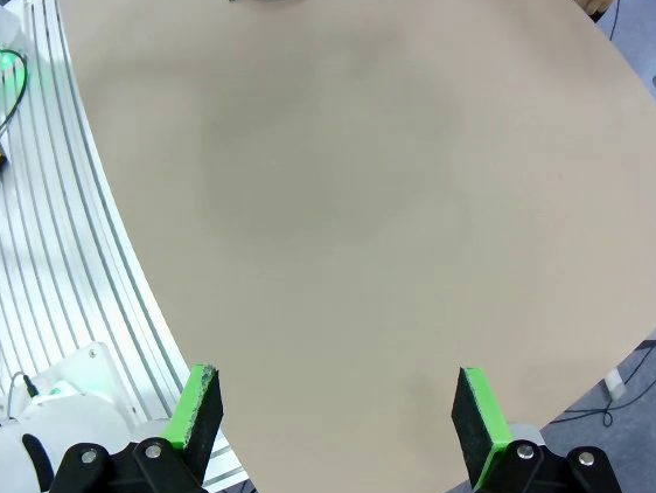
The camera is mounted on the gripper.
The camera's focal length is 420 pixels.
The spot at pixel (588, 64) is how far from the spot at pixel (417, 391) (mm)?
409 mm
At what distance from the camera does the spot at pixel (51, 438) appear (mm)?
340 mm
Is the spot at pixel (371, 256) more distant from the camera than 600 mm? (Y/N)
N
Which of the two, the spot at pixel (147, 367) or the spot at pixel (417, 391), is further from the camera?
The spot at pixel (147, 367)
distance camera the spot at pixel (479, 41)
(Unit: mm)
403 mm
